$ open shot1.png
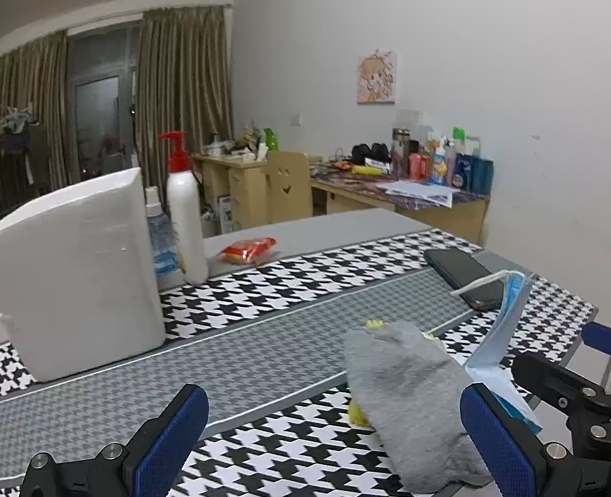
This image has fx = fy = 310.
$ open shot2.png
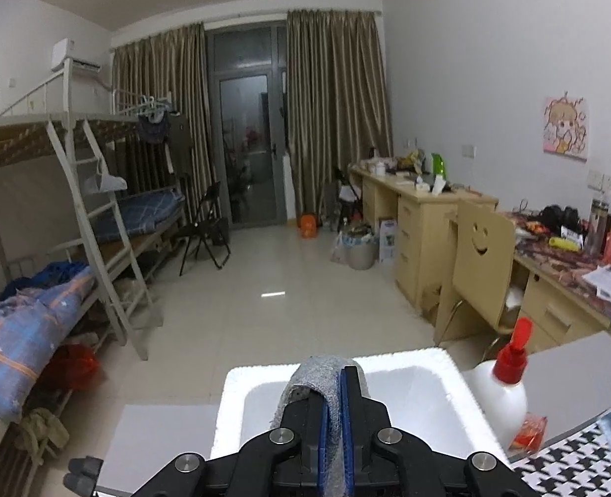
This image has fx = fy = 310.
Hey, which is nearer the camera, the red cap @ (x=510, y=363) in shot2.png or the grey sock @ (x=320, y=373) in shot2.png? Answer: The grey sock
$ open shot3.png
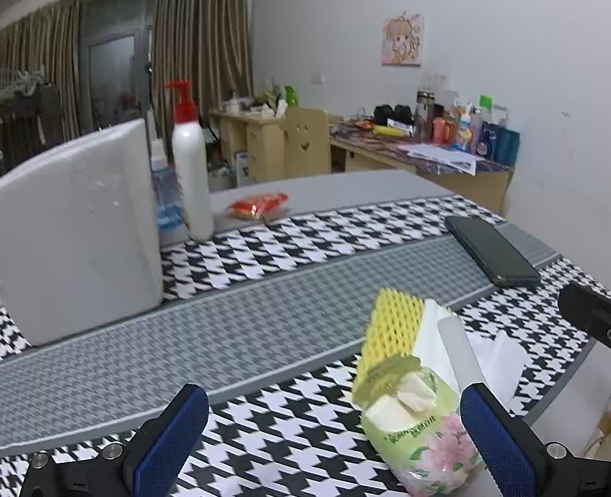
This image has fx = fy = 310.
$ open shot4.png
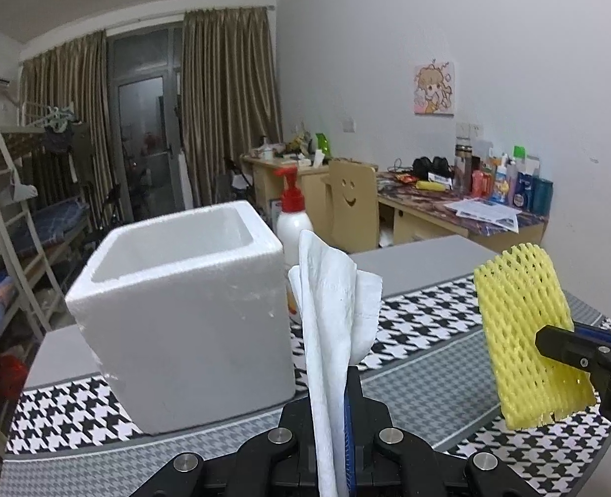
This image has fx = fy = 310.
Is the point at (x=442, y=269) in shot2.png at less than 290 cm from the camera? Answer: Yes
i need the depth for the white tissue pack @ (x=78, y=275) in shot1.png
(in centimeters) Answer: 20.7 cm
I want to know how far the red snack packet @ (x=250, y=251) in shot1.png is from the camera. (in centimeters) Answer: 43.4 cm
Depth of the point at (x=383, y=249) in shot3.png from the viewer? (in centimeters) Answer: 35.1 cm
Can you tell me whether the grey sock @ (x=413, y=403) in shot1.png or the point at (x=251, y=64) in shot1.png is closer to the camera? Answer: The grey sock @ (x=413, y=403) in shot1.png
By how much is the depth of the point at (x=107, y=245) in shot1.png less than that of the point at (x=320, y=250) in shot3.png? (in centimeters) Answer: 13.3 cm
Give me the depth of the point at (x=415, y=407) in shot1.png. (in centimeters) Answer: 15.7 cm
